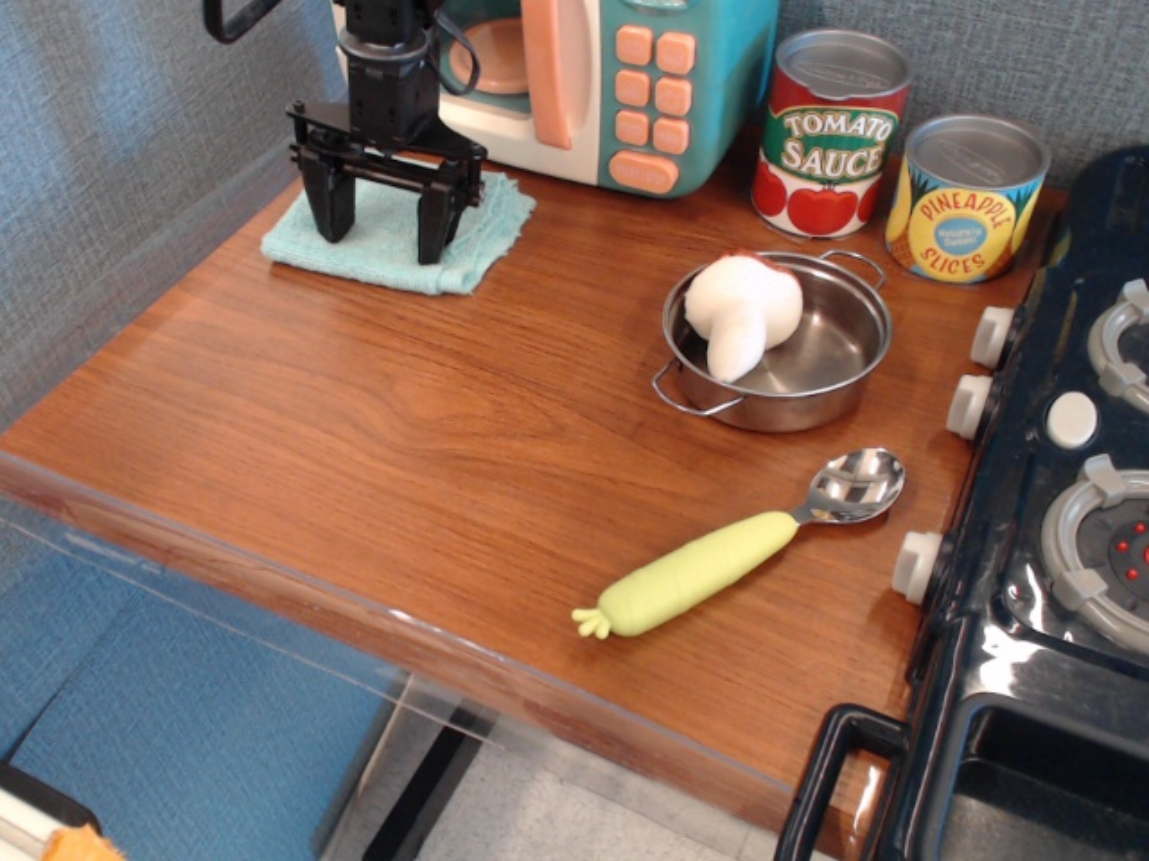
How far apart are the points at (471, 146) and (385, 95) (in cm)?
4.6
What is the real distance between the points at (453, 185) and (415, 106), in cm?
4.1
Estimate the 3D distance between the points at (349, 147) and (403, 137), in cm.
5.0
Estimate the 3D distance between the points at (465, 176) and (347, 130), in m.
0.061
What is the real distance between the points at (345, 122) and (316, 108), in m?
0.021
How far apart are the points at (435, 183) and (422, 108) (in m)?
0.040
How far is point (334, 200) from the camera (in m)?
0.556
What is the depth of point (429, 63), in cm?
52.5
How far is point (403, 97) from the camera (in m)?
0.506
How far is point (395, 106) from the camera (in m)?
0.508
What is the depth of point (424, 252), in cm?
55.0
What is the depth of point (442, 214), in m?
0.531
